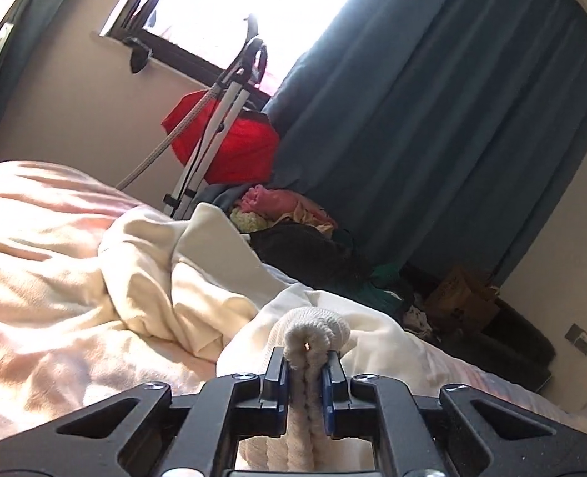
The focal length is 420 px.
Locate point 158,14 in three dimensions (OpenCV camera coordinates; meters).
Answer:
(-0.616, -1.019, 1.600)

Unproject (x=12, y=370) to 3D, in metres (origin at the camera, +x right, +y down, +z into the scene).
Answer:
(-0.223, 0.101, 0.257)

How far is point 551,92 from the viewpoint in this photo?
173.1 centimetres

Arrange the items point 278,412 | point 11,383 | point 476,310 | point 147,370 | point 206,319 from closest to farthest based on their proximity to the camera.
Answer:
point 278,412 → point 11,383 → point 147,370 → point 206,319 → point 476,310

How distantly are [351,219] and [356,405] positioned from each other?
1757 mm

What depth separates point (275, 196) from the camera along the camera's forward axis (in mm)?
1522

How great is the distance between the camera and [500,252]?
2.020 m

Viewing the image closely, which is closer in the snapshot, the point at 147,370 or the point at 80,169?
the point at 147,370

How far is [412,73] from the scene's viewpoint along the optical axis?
5.313 ft

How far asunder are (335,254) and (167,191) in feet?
2.629

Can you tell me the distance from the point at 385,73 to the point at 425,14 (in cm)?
33.6

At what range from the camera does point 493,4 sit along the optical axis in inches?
59.95

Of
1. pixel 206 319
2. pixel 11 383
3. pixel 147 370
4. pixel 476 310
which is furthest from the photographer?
pixel 476 310

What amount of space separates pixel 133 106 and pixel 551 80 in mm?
2015

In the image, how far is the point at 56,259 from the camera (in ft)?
1.327

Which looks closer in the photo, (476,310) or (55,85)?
(55,85)

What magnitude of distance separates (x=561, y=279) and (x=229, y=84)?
5.747ft

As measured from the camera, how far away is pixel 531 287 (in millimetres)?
1884

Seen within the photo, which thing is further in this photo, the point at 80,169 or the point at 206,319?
the point at 80,169

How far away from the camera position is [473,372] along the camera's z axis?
0.877 meters

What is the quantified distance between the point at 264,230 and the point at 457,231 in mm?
1083

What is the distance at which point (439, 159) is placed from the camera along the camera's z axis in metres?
1.775

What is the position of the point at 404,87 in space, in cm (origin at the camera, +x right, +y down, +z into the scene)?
(47.3, -65.4, 164.4)
